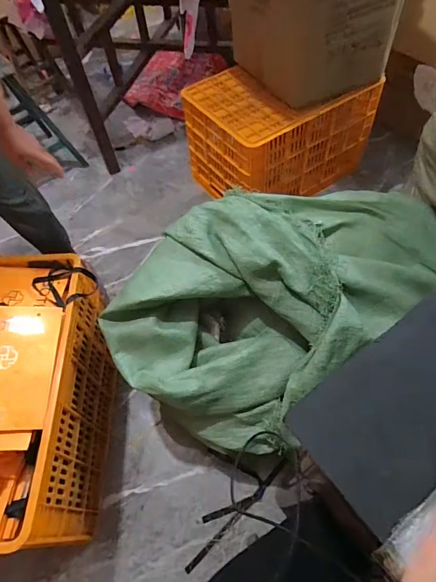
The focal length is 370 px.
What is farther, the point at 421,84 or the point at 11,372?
the point at 421,84

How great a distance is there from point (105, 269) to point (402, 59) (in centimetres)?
154.4

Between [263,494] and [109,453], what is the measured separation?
1.528ft

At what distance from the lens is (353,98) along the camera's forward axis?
55.87 inches

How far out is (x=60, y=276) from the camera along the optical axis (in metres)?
1.005

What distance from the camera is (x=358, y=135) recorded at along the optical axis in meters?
1.575

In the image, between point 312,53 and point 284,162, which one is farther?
point 284,162

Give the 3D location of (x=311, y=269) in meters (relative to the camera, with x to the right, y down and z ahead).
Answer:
(0.219, -0.050, 0.882)

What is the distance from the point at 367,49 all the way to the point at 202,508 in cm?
154.5

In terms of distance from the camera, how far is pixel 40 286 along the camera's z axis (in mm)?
991

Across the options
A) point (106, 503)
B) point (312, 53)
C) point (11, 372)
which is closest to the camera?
point (11, 372)

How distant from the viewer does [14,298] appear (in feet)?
3.189

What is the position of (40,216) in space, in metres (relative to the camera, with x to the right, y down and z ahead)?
(-0.561, -0.235, 1.184)

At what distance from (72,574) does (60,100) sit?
2.315 m

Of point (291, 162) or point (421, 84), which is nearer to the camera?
point (291, 162)

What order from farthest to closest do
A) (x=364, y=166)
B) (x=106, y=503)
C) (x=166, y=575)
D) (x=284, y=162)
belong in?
(x=364, y=166), (x=284, y=162), (x=106, y=503), (x=166, y=575)

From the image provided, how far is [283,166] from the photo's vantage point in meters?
1.449

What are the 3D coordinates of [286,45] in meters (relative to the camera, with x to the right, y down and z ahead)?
(0.234, -0.841, 1.286)

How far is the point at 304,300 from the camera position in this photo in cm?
91.2

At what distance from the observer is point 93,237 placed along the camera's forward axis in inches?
63.39

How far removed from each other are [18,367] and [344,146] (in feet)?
4.766

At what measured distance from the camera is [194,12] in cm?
149.2

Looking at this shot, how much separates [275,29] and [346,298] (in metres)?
1.002
